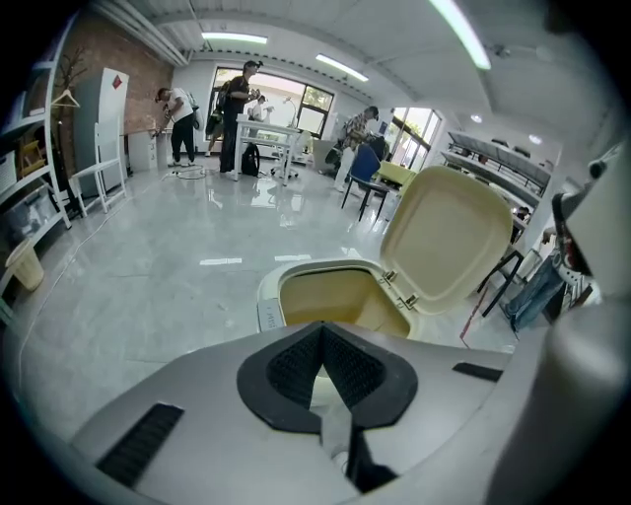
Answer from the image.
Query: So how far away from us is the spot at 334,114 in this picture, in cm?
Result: approximately 352.3 cm
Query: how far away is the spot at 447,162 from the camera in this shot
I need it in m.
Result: approximately 2.233 m
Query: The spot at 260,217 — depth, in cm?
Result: approximately 116.5 cm
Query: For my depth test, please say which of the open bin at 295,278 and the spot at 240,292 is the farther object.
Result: the spot at 240,292
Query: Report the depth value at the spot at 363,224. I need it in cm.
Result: approximately 165.8 cm
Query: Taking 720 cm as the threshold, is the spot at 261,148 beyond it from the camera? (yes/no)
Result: no
